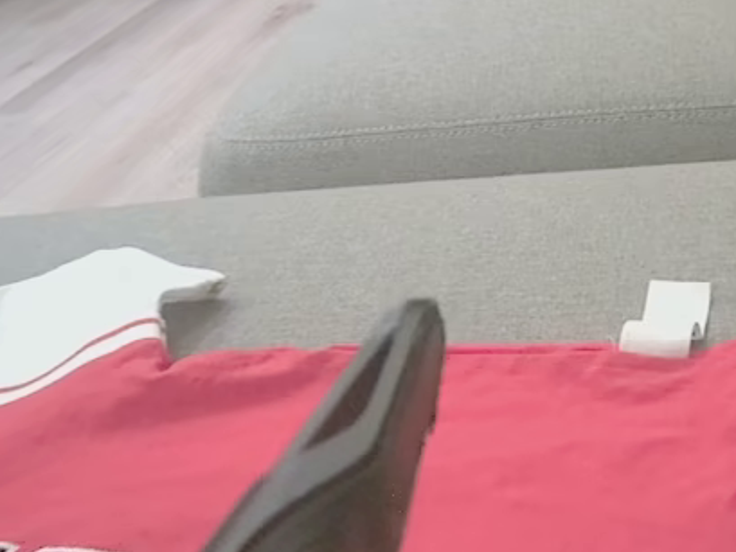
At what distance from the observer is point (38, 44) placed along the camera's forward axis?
7.964 feet

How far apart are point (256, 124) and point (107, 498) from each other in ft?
1.458

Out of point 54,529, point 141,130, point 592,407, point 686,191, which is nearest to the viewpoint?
point 592,407

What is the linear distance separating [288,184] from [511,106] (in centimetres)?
18.2

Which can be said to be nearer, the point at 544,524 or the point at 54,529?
the point at 544,524

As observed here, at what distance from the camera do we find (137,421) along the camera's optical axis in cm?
36.9

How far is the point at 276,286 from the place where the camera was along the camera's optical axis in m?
0.440

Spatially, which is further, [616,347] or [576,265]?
[576,265]

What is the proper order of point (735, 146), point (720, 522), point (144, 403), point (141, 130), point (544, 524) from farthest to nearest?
point (141, 130) → point (735, 146) → point (144, 403) → point (544, 524) → point (720, 522)

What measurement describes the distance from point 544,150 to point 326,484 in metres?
0.580

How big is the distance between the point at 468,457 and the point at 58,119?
1.755m

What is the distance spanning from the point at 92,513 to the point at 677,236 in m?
0.254

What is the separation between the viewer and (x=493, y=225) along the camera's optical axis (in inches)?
17.36

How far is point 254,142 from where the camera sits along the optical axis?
2.400ft

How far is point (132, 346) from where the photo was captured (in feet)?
1.286

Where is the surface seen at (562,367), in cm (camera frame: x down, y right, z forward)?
(3.4, 7.0, 31.9)

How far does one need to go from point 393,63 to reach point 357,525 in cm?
67.6

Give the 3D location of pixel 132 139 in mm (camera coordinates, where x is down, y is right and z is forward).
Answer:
(-246, -404, 1737)

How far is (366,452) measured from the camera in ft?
0.286

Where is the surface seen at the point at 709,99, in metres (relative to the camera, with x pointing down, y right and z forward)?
(-0.127, 0.241, 0.598)

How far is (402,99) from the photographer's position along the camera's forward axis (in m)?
0.694

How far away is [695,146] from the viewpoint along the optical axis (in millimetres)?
600

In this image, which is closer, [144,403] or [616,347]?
[616,347]
